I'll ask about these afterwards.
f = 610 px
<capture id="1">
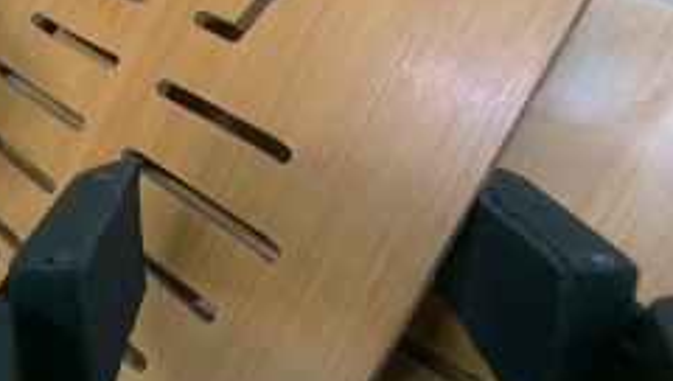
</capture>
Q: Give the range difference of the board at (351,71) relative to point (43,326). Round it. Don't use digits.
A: Three centimetres.
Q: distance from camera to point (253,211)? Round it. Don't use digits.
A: Ten centimetres.
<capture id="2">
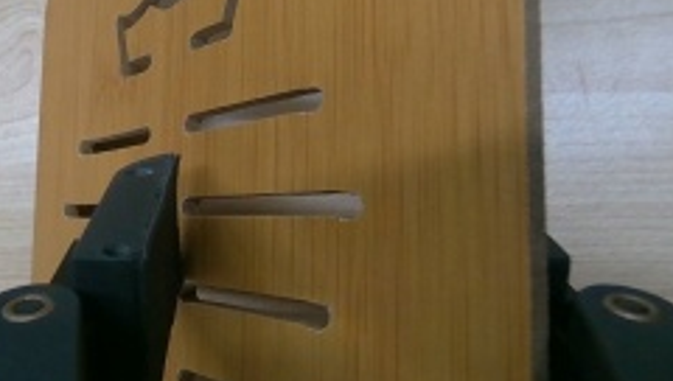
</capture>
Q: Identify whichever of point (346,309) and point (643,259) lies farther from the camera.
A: Point (643,259).
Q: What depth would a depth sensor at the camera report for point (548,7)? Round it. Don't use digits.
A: Fifteen centimetres.
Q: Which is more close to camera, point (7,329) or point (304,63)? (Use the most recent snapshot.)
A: Point (7,329).
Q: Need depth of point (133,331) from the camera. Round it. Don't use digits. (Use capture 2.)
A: Seven centimetres.
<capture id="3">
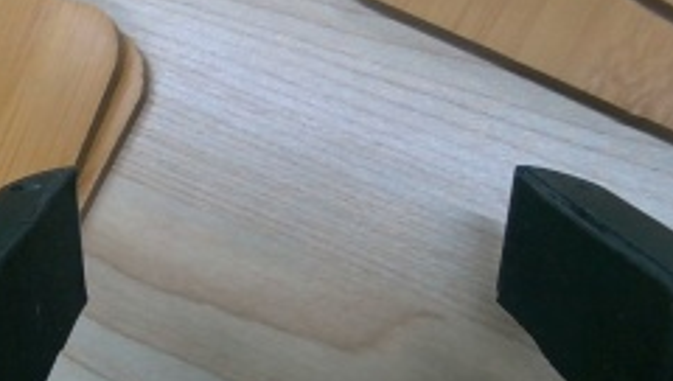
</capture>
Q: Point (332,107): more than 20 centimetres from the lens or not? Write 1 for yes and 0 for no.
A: 0
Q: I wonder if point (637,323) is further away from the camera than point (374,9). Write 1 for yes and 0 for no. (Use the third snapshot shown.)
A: 0
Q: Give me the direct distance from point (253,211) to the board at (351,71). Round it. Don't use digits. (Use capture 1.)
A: Three centimetres.
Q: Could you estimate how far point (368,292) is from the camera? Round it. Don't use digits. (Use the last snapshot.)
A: Twelve centimetres.
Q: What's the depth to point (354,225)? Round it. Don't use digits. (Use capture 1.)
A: Nine centimetres.
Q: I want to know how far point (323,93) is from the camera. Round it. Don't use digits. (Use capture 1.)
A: Nine centimetres.
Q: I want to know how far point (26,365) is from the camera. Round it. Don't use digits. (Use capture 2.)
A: Six centimetres.
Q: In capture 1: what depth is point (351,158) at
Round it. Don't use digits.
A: Nine centimetres.
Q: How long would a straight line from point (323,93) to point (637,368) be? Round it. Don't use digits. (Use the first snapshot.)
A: Five centimetres.
